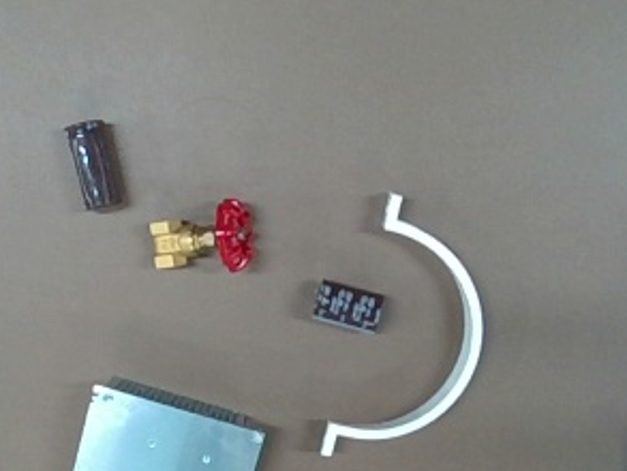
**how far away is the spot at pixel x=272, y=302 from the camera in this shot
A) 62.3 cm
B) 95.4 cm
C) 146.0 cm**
A

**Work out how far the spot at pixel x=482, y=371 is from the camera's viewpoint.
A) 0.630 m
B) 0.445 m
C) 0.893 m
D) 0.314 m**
A

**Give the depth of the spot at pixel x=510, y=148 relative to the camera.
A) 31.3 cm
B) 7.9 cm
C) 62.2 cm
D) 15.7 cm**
C

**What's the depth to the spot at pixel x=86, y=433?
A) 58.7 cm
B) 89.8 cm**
A

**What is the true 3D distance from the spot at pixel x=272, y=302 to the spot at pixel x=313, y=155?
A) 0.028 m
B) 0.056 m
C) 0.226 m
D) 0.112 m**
D

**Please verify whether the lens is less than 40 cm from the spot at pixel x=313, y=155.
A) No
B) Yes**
A

